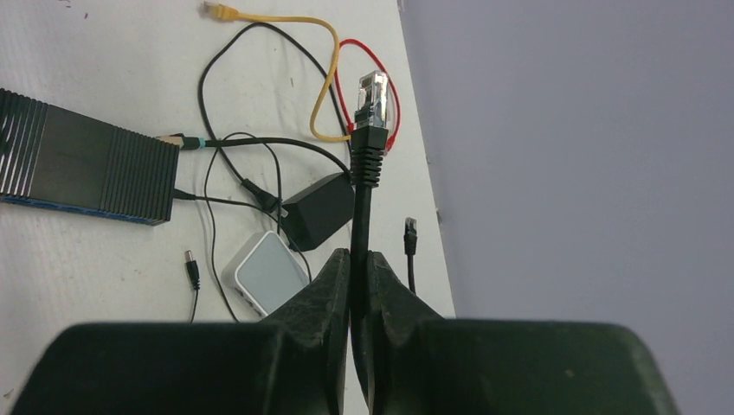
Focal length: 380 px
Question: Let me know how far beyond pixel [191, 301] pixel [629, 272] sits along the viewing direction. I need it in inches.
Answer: 10.9 inches

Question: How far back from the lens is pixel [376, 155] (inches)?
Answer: 5.3 inches

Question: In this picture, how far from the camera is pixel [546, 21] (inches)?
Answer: 25.5 inches

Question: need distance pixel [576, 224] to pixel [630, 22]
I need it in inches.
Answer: 12.9 inches

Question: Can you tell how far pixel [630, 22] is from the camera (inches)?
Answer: 22.7 inches

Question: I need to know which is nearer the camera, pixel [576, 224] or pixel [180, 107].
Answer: pixel [180, 107]

